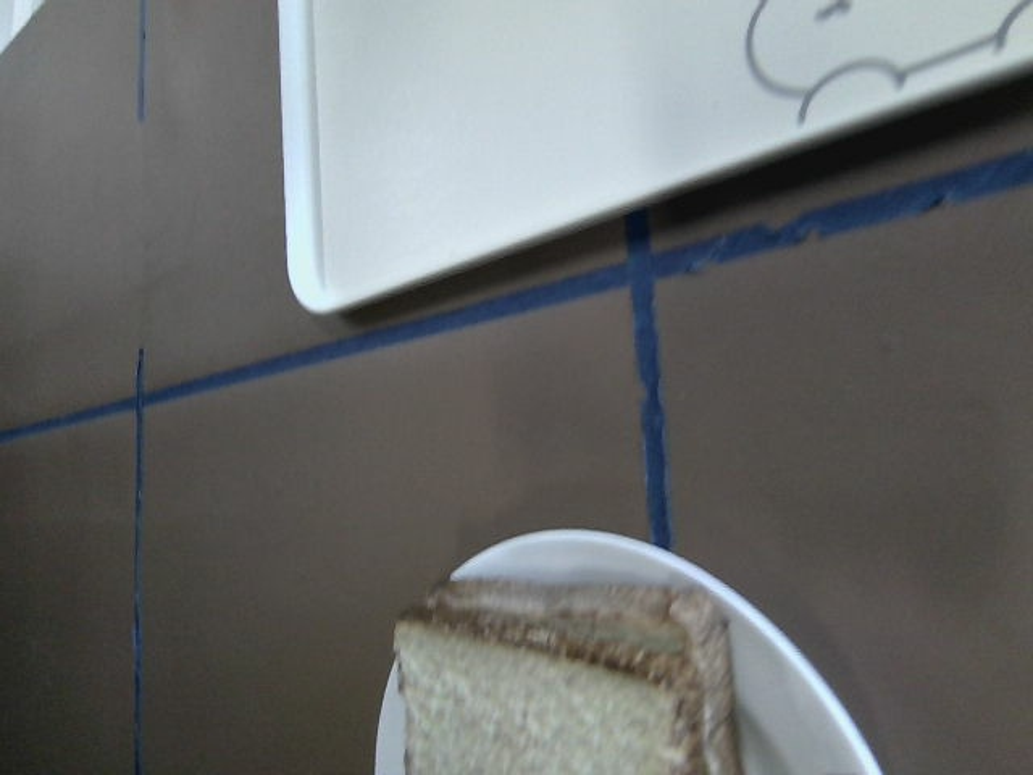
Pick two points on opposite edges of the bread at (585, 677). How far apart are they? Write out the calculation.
Actual size ≈ 10.5 cm
Edge pixels: (401, 677), (730, 677)
Size in the image = 730 − 401 = 329 px
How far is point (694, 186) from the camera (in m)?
0.259
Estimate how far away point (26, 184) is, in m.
0.705
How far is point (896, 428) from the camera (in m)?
0.218
